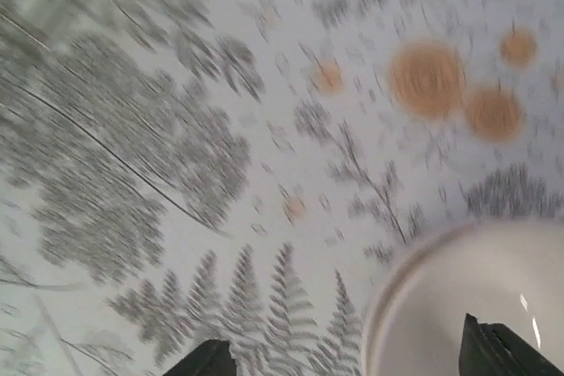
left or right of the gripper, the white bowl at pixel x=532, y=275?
right
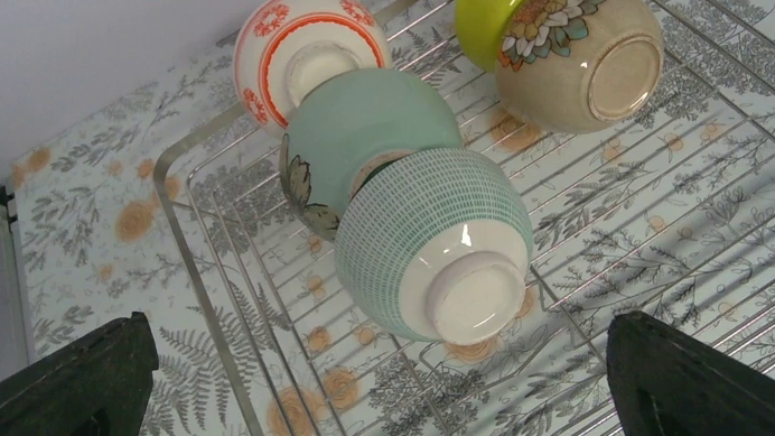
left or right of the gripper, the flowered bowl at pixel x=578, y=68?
right
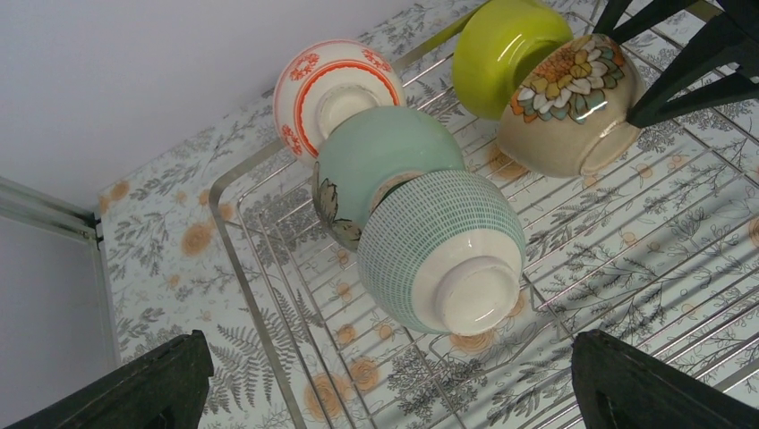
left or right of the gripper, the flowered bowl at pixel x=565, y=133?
right
